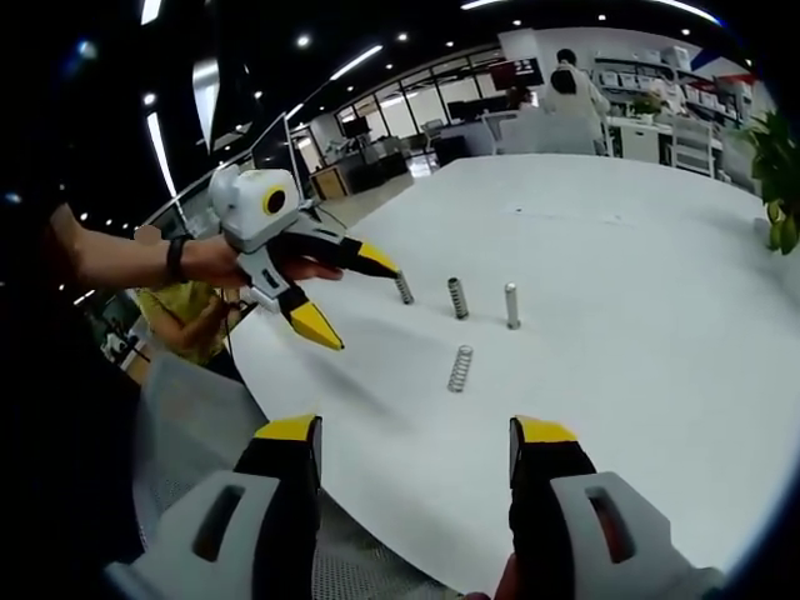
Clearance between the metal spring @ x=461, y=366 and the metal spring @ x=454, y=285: 5 centimetres
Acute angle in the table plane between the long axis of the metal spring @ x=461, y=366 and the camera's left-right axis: 67°
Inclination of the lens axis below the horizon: 35°
